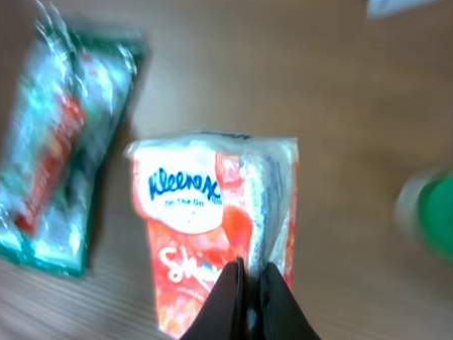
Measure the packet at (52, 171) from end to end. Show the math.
True size ≈ 29.2 cm
Endpoints: (27, 265), (92, 25)
Size in the image = sqrt((92 - 27)^2 + (265 - 25)^2) = 249 px
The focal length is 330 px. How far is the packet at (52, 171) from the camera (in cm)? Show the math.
Depth = focal length * true size / size in the image = 330 * 29.2 / 249 = 38.7 cm
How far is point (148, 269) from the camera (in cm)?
36.6
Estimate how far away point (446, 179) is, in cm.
23.9
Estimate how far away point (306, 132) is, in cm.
34.3
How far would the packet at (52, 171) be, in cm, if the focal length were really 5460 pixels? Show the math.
Depth = focal length * true size / size in the image = 5460 * 29.2 / 249 = 640.3 cm
